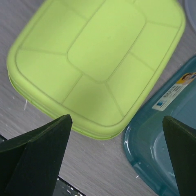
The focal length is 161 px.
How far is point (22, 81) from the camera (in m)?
0.249
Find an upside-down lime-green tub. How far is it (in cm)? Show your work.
Location: (97, 61)
Opposite edges: (38, 9), (154, 85)
Apparent span = sqrt((154 - 38)^2 + (85 - 9)^2) = 139 px
True span ≈ 23.7 cm
Distance from the camera = focal length * true span / apparent span = 161 * 23.7 / 139 = 27.5 cm
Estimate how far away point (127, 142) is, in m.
0.360
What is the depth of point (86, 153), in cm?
34.4
